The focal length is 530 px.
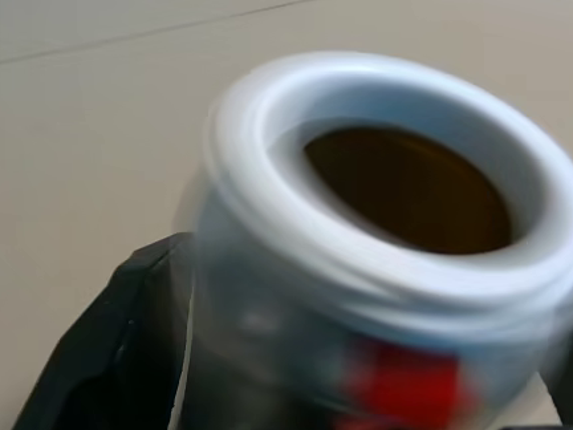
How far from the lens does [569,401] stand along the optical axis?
0.293 ft

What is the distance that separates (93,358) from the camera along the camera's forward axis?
79 mm

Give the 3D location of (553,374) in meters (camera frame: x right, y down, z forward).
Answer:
(0.050, 0.030, 0.094)

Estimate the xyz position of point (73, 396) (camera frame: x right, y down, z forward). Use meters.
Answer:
(-0.029, 0.025, 0.074)

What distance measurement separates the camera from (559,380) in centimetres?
9.3

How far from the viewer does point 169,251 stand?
0.344 ft

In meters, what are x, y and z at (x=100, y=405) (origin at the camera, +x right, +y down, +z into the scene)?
(-0.027, 0.028, 0.078)

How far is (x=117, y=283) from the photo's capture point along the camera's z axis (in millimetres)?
95

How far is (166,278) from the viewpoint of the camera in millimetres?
101

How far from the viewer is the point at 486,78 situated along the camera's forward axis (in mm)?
306

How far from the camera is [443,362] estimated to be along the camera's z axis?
3.14 inches

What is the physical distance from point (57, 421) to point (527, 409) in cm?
12.3

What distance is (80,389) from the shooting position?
0.246 feet
